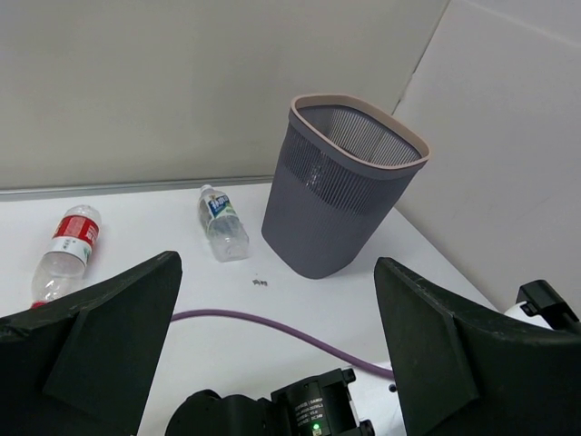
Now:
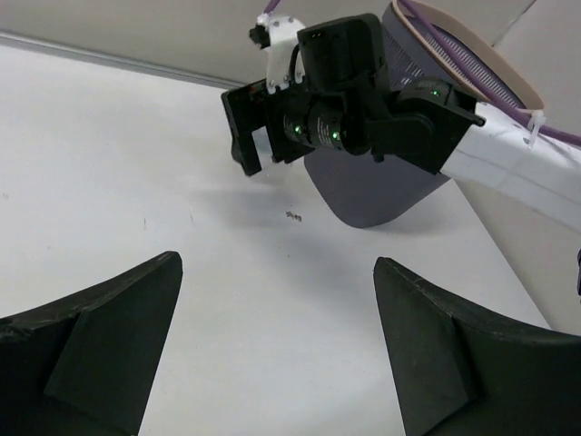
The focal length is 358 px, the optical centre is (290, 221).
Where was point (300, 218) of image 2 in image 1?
[265, 283]
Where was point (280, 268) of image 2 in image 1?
[255, 329]
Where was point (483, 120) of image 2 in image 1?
moved
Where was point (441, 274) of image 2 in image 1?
hidden
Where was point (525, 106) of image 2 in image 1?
[421, 156]
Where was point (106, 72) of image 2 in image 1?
[84, 201]
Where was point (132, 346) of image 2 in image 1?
on the gripper
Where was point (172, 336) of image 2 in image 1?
[171, 407]
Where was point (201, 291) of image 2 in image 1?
[190, 364]
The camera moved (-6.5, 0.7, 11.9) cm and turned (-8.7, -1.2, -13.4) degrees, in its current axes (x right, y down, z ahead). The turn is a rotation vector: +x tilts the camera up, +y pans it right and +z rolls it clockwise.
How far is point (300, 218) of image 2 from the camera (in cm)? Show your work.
Same point in image 1: (265, 283)
Lens distortion: small
Without the rotation = (265, 283) rotated by (8.7, 1.2, 13.4) degrees = (266, 222)
Shift in x = 266 − 300 = -34 px
Pixels from centre = 266 − 290 = -24 px
Depth = (focal length × move right − pixels from centre × move ahead) ÷ shift = (358 × (-6.5) − (-24) × 11.9) ÷ (-34) = (-2327 − (-285.6)) ÷ (-34) = -2041.4 ÷ (-34) = 60.0 cm
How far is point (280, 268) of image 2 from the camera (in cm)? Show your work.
Same point in image 1: (255, 329)
Lens distortion: small
Without the rotation = (255, 329) rotated by (8.7, 1.2, 13.4) degrees = (246, 262)
Shift in x = 246 − 280 = -34 px
Pixels from centre = 246 − 290 = -44 px
Depth = (focal length × move right − pixels from centre × move ahead) ÷ shift = (358 × (-6.5) − (-44) × 11.9) ÷ (-34) = (-2327 − (-523.6)) ÷ (-34) = -1803.4 ÷ (-34) = 53.0 cm
